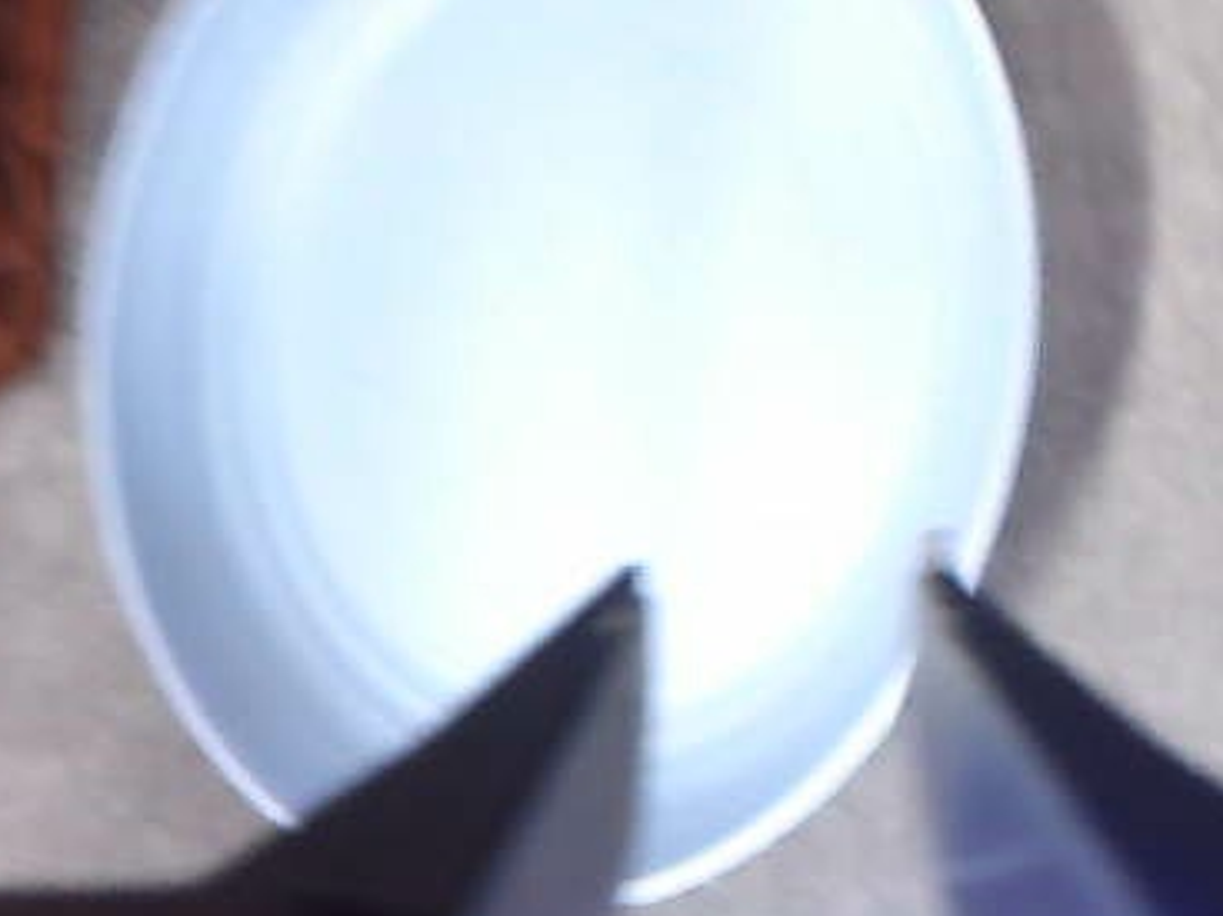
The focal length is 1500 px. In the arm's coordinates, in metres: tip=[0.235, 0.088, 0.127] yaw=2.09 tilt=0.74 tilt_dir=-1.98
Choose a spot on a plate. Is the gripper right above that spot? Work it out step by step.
Plate: pixel (561, 284)
Spot straight below the gripper: (1160, 653)
Offset right in the image: about -0.108 m
Offset up in the image: about 0.065 m
Image right, in the arm's axes = (cos(yaw), sin(yaw)) = (cos(2.09), sin(2.09)) = (-0.496, 0.868)
Image up, in the arm's axes = (-sin(yaw), cos(yaw)) = (-0.868, -0.496)
Move = offset right * image right + offset up * image up = -0.108 * (-0.496, 0.868) + 0.065 * (-0.868, -0.496) = (-0.003, -0.126) m
Target = tip + move = (0.235, 0.088) + (-0.003, -0.126) = (0.232, -0.038) m
Distance to move = sqrt((-0.003)^2 + (-0.126)^2) = 0.126 m
Lined up (within 0.02 m)? 0.126 >= 0.02, so no
